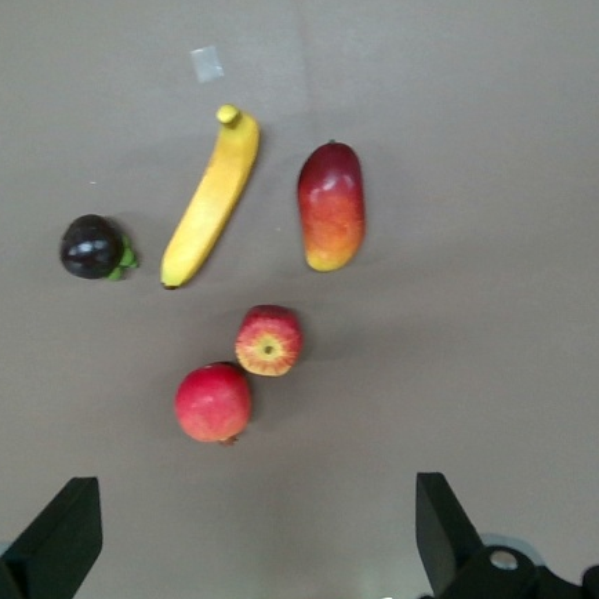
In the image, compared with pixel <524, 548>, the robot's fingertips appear higher.
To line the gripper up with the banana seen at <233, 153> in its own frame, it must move 15.3 cm up.
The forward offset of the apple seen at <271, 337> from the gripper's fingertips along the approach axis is 34.8 cm.
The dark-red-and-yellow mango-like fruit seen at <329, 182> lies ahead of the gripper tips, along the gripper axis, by 33.0 cm.
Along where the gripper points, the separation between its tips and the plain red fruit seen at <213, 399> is 35.7 cm.
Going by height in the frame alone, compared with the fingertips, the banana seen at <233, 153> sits higher.
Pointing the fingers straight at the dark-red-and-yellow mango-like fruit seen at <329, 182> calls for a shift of 4.0 cm right and 12.5 cm up.
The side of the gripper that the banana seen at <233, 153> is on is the left.
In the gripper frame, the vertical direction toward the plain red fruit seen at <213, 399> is down.
